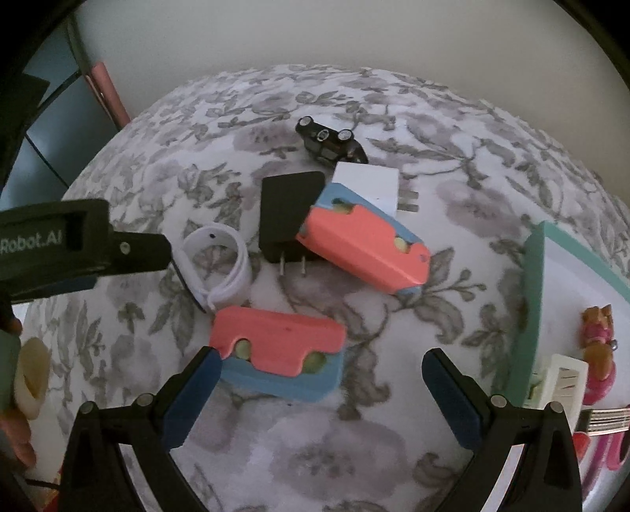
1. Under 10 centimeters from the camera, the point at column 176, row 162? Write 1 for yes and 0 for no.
0
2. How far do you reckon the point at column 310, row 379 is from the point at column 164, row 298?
My estimate is 12 centimeters.
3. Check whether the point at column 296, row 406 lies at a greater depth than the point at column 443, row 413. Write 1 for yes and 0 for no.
1
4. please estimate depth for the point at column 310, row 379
Maybe 10 centimeters.
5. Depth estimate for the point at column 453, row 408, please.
7 centimeters from the camera.
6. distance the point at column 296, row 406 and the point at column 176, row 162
Somewhere around 27 centimeters.
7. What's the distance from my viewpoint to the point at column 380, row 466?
10 centimeters or so.
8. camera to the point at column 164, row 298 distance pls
It's 15 centimeters away.
